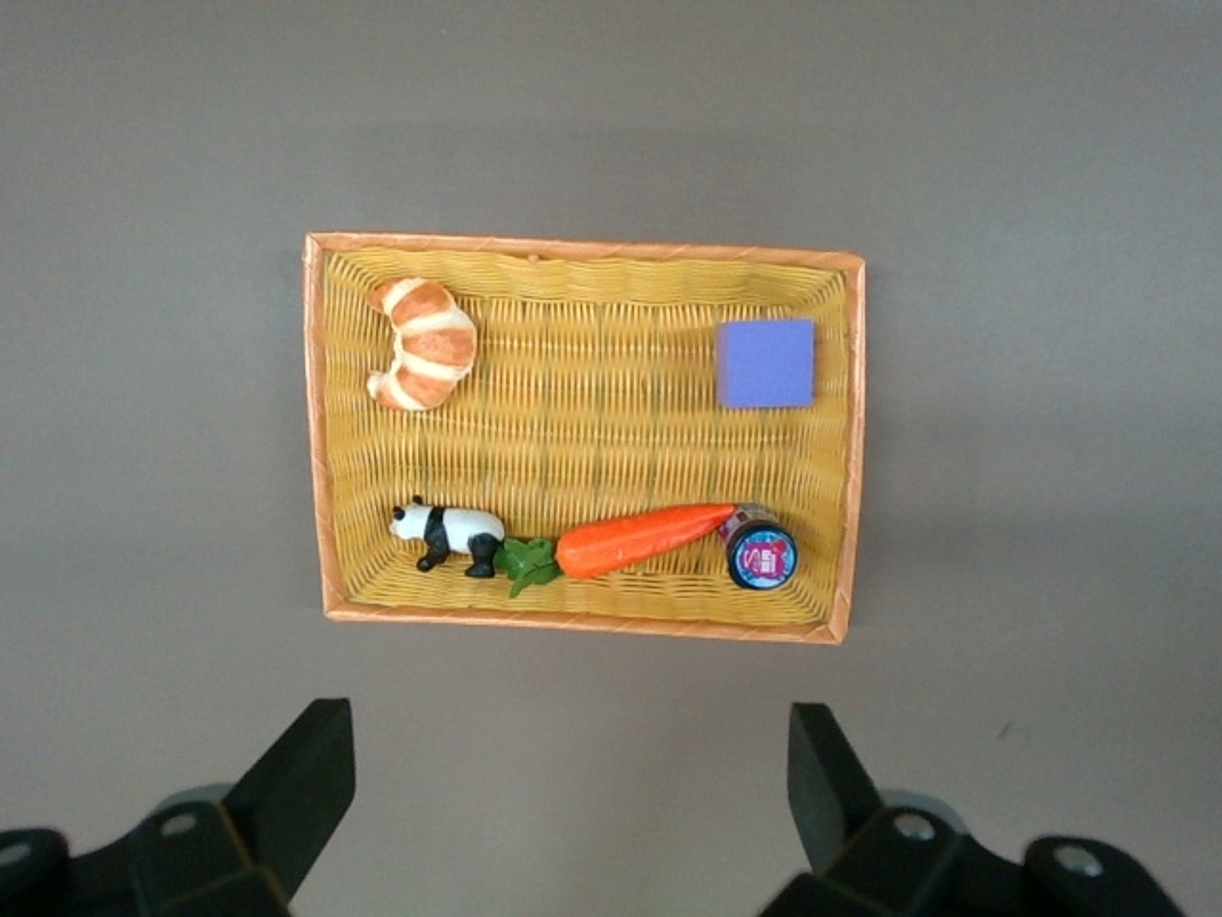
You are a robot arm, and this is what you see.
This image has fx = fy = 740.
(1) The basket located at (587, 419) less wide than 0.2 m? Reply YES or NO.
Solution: NO
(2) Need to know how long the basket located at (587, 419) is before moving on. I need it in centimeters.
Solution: Looks like 39.8 cm.
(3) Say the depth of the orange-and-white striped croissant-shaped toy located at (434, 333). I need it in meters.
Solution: Roughly 0.535 m from the viewpoint.
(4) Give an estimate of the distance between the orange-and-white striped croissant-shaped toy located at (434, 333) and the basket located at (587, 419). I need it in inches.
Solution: That's roughly 5.3 in.
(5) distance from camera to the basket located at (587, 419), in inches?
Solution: Close to 23.2 in.
